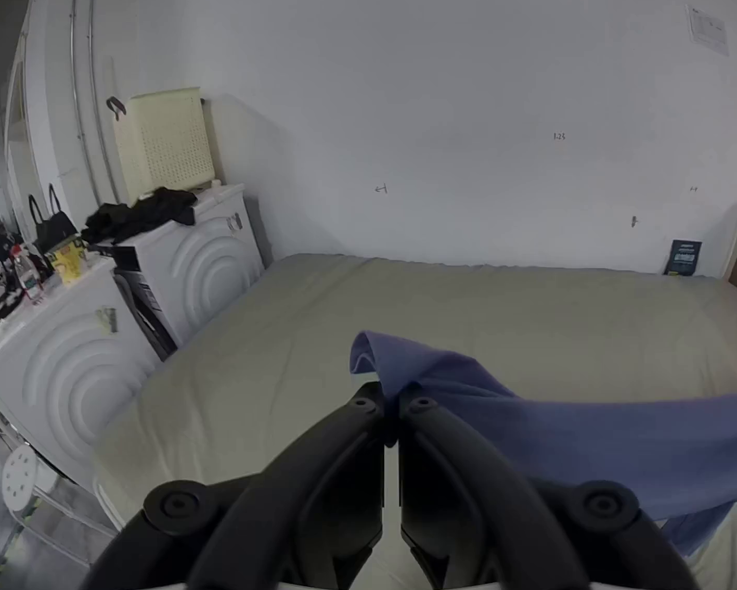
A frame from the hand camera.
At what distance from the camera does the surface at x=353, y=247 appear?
127 centimeters
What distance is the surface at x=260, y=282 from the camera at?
108 centimeters
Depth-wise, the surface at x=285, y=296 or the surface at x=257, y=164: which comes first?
the surface at x=285, y=296
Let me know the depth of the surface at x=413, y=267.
104 centimeters
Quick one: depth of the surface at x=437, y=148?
90 centimeters
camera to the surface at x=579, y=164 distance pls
75 centimeters
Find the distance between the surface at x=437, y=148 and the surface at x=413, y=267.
43 centimeters
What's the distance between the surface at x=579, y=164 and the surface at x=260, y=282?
122 centimeters
